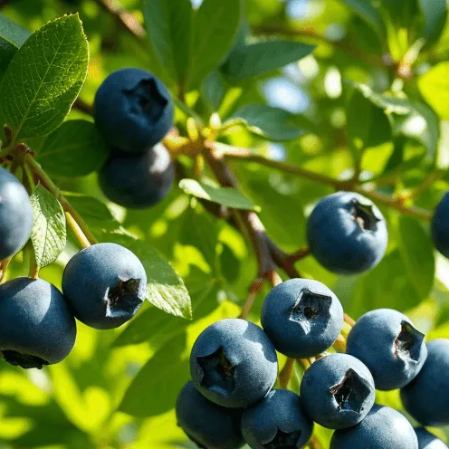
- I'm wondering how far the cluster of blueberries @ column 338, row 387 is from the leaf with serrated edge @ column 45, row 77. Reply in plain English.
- Just about 2.5 inches.
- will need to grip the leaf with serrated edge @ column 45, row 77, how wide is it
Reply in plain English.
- Something like 0.4 inches.
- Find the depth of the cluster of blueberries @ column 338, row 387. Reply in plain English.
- Estimated at 6.7 inches.
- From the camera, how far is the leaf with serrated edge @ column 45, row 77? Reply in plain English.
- Looks like 6.3 inches.
